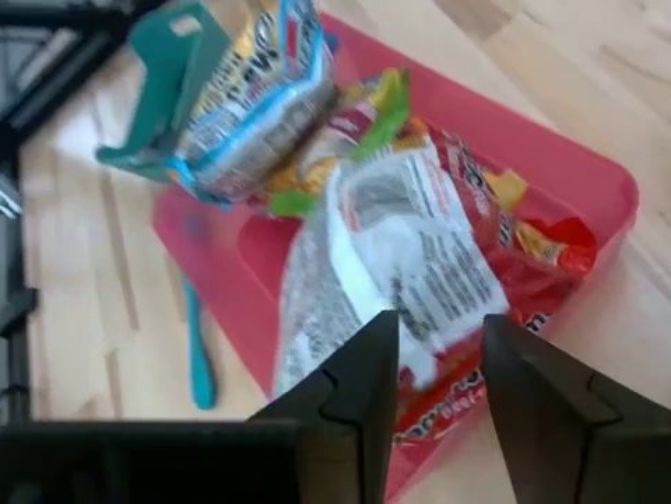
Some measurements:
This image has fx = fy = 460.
- Give me the fingertip distance to the snack packet @ (267, 93). Roughly is fine. Don't use digits.
- seven inches
- How far do I shift left or right to line up with the pink tray @ (227, 245)? Roughly is fine. Don't use digits.
- six inches to the left
- If the gripper moves 12 inches in the direction it points, is it still short of the pink tray @ (227, 245), or not? Reply YES or NO.
- NO
